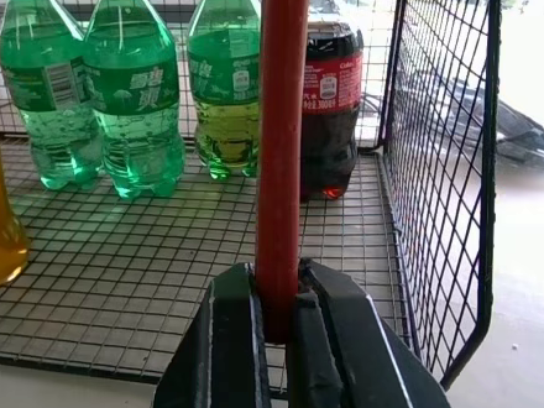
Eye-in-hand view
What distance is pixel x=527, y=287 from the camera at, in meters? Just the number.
0.266
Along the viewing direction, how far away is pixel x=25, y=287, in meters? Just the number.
0.263
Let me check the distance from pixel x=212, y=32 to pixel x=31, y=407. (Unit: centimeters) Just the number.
24.2
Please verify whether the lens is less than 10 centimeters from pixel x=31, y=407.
no
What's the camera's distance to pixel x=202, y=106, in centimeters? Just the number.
33.7
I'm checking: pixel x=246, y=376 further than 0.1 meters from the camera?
no
